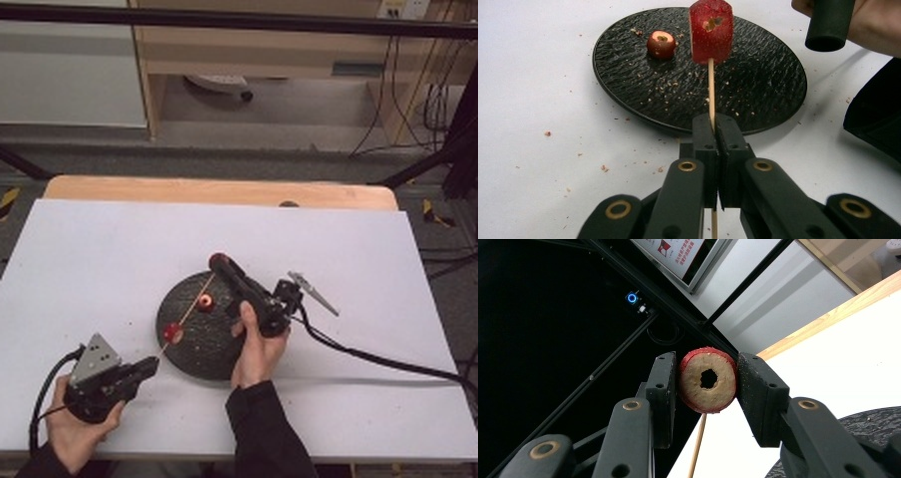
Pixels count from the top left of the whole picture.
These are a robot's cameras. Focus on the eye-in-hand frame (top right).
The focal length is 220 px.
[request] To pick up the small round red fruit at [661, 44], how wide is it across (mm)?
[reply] The estimated width of the small round red fruit at [661, 44] is 28 mm.
